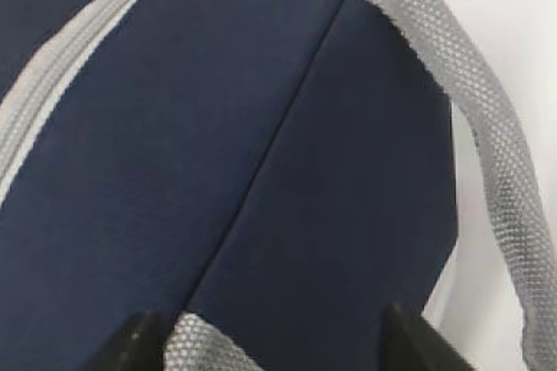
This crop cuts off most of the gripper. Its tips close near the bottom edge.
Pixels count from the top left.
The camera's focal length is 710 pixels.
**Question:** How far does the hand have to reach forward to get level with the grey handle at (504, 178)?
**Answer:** About 3.8 inches

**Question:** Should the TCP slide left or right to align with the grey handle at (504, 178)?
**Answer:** Right

